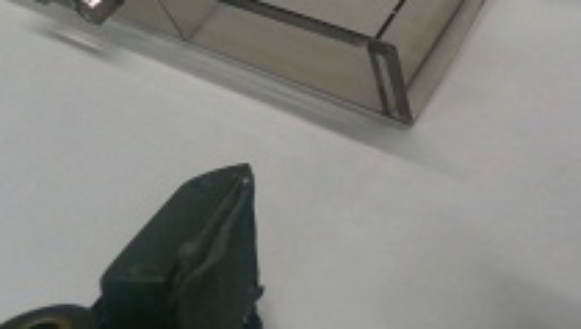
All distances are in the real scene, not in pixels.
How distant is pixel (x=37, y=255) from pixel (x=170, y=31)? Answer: 7.5 cm
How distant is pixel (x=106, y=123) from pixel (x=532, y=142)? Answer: 12.0 cm
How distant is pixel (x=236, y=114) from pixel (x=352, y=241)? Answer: 5.4 cm
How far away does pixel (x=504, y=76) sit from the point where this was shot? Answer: 15.5 cm
